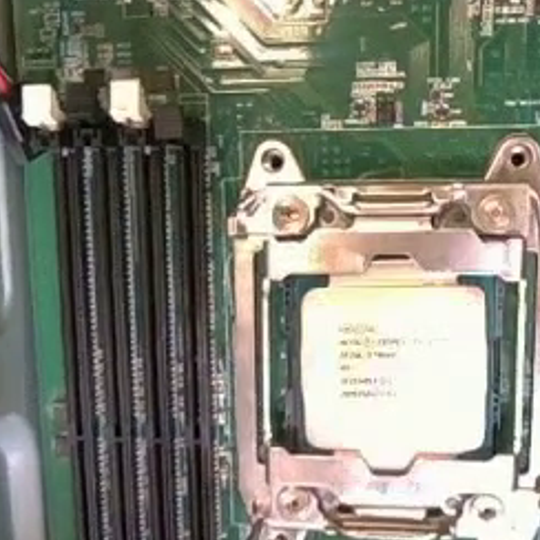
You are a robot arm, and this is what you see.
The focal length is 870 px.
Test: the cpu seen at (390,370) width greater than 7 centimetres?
no
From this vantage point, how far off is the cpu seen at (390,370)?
Somewhere near 20.1 centimetres.
